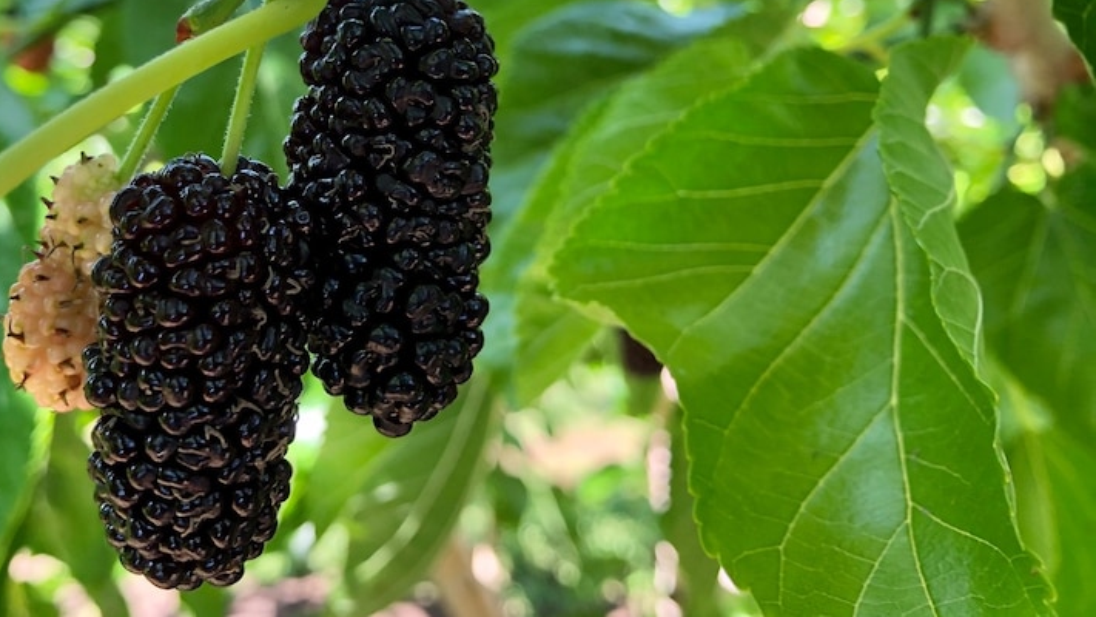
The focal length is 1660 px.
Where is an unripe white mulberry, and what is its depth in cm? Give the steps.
Position in the image: (62, 287)
Edges: (37, 401), (90, 158)
Size in pixels = sqrt((90 - 37)^2 + (401 - 158)^2) = 249 px
Real size ≈ 1.6 cm
Distance from the camera = focal length * real size / size in pixels = 1660 * 1.6 / 249 = 10.7 cm
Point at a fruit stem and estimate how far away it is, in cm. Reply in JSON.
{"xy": [241, 108], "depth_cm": 10.0}
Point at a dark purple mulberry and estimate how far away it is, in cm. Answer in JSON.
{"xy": [396, 192], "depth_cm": 10.2}
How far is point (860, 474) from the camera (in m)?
0.111
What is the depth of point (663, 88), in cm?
14.8
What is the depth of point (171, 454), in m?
0.099
